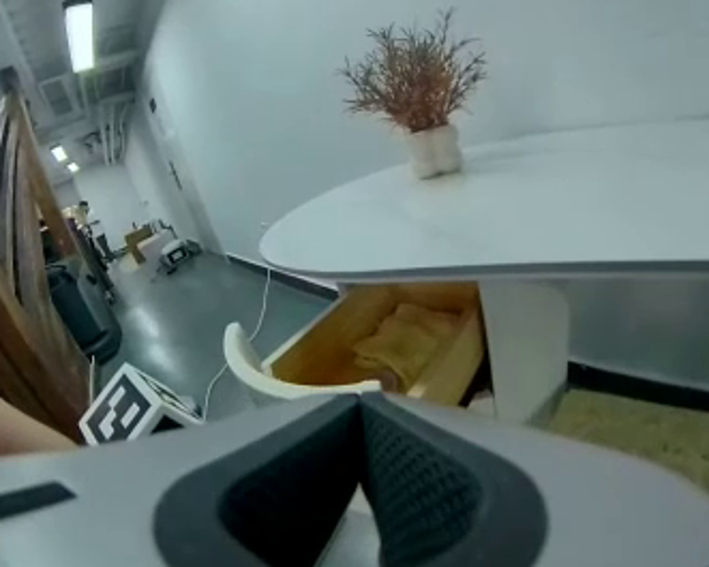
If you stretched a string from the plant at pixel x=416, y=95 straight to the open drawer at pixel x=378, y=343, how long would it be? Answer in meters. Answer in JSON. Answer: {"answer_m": 0.412}
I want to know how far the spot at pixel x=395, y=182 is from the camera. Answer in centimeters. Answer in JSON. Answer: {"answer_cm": 57.5}
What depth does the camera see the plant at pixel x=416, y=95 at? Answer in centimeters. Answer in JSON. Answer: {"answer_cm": 44.8}
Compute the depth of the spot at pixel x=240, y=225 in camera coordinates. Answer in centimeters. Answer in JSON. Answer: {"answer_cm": 235.7}
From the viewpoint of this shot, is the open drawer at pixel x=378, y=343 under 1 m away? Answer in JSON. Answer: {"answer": true}
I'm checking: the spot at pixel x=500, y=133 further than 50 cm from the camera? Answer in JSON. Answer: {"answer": true}
